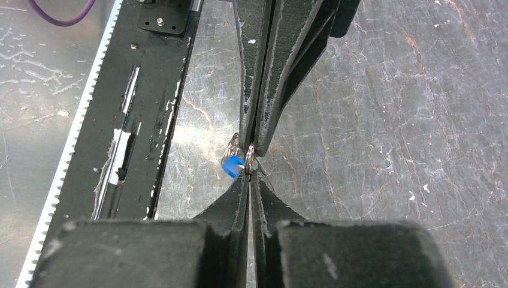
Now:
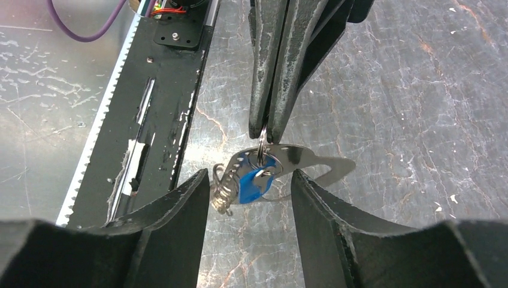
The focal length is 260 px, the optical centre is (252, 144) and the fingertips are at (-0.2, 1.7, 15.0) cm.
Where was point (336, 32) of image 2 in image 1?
[318, 49]
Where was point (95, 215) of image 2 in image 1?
[82, 205]
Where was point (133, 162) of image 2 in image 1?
[119, 151]
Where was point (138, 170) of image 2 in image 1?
[124, 159]
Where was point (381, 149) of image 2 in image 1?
[363, 141]
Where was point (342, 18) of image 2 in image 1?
[324, 36]
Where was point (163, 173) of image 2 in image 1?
[150, 162]
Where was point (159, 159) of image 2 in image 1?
[145, 149]
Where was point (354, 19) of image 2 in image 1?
[336, 34]
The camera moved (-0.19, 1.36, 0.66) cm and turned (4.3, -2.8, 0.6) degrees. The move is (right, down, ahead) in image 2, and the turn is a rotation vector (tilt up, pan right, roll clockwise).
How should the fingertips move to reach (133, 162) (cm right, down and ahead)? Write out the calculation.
Same point in image 1: (119, 151)
Lens distortion: small
Corrected for the turn = (119, 151) rotated by (-4.3, 2.8, -0.6) degrees = (134, 172)
Shift in y = 172 − 162 = 10 px
Pixels from centre = 172 − 144 = 28 px
Depth = (focal length × move down − pixels from centre × move ahead) ÷ shift = (260 × 1.36 − 28 × 0.66) ÷ 10 = (353.6 − 18.48) ÷ 10 = 335.12 ÷ 10 = 33.5 cm
Right of the camera = (x − centre x) × depth ÷ focal length = (133 − 252) × 33.5 ÷ 260 = -15.3 cm
Down from the camera = (y − centre y) × depth ÷ focal length = (162 − 144) × 33.5 ÷ 260 = 2.3 cm
From the fingertips = (right, down, depth) − fingertips = (-15.3, 2.3, 33.5) − (-0.2, 1.7, 15.0) = (-15.1, 0.6, 18.5) cm
Would the fingertips close on that exact spot? no
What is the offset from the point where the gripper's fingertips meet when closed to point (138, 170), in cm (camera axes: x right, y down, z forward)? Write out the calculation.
Same point in image 1: (124, 159)
Lens distortion: small
Corrected for the turn = (124, 159) rotated by (-4.3, 2.8, -0.6) degrees = (139, 179)
Shift in y = 179 − 170 = 9 px, too small to triangulate
Estimated depth ≈ 33.5 cm
Right of the camera = (x − centre x) × depth ÷ focal length = (138 − 252) × 33.5 ÷ 260 = -14.7 cm
Down from the camera = (y − centre y) × depth ÷ focal length = (170 − 144) × 33.5 ÷ 260 = 3.4 cm
From the fingertips = (right, down, depth) − fingertips = (-14.7, 3.4, 33.5) − (-0.2, 1.7, 15.0) = (-14.5, 1.7, 18.5) cm
Would the fingertips close on that exact spot? no
